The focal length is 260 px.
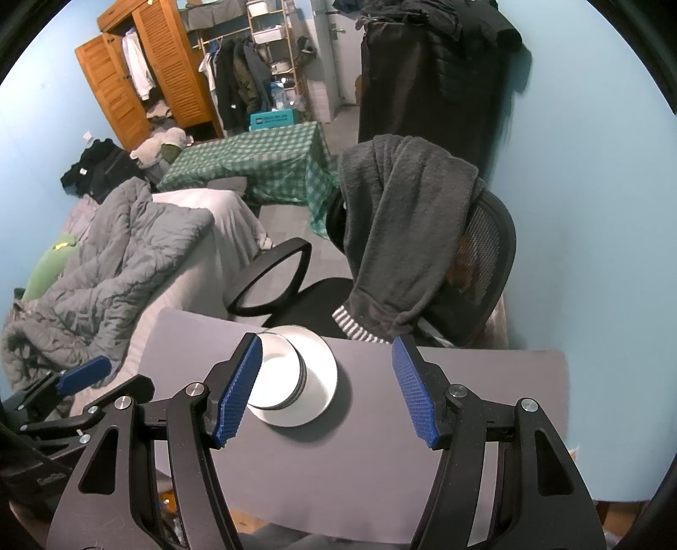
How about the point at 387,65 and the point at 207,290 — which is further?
the point at 207,290

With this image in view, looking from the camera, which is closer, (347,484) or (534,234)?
(347,484)

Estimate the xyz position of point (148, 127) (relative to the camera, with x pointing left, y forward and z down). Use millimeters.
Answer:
(1683, 1720, -1389)

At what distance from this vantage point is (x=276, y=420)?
34.4 cm

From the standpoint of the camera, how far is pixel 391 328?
631 mm

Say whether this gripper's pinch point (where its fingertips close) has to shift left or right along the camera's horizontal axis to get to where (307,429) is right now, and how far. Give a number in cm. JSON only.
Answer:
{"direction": "left", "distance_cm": 3.4}

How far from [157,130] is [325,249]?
6.522ft

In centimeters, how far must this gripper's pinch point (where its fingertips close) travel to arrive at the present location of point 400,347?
3.6

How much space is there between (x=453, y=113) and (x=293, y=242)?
0.67 metres

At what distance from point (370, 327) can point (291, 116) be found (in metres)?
1.59

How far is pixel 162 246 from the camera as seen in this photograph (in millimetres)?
853

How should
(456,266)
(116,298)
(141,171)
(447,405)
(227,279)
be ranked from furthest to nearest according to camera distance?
(141,171)
(227,279)
(116,298)
(456,266)
(447,405)

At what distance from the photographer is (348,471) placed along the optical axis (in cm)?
33.0

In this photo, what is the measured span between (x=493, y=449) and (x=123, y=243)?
4.832 feet

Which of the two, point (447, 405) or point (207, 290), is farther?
point (207, 290)

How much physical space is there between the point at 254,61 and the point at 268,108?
392 millimetres

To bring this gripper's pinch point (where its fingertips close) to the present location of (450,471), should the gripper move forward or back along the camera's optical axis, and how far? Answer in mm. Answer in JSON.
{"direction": "back", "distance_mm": 80}

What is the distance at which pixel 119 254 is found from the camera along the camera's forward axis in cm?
91.1

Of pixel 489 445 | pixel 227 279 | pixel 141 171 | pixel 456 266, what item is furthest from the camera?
pixel 141 171

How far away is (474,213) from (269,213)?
138.5cm

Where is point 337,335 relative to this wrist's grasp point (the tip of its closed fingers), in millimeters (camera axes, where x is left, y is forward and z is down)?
(-23, 541, 122)

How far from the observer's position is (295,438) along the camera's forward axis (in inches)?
14.54

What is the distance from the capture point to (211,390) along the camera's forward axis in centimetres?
8.0

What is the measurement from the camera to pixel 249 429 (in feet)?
1.26

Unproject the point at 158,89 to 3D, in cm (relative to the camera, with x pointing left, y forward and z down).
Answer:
(149.2, 147.4, -163.4)

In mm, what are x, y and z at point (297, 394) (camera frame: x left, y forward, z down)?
(41, 324, 161)

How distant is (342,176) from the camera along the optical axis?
0.49 m
